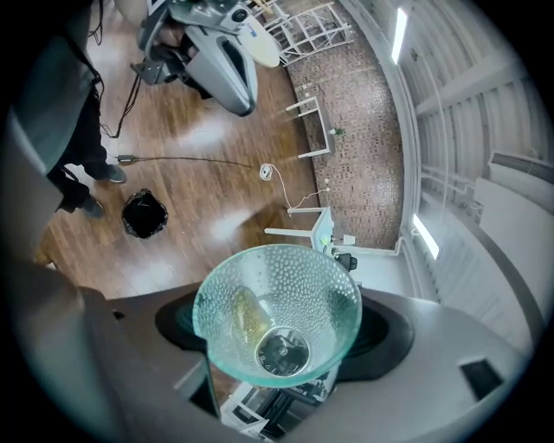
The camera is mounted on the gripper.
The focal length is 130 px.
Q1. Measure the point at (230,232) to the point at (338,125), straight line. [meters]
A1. 3.40

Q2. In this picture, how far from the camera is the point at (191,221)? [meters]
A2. 1.08

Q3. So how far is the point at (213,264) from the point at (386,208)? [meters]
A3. 3.89

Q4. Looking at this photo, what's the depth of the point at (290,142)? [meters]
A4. 2.53

